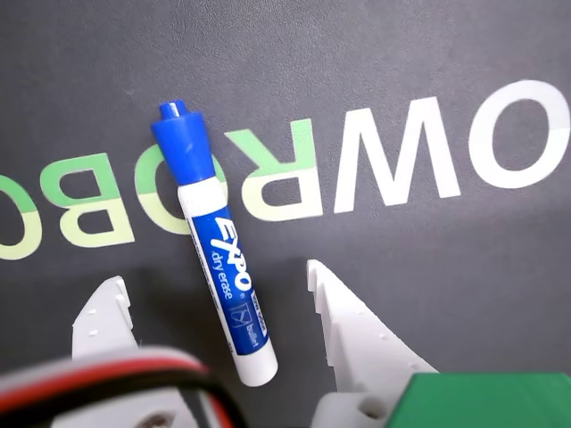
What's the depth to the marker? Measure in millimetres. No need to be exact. 119
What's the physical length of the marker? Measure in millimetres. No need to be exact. 121
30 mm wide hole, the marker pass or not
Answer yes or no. Yes.
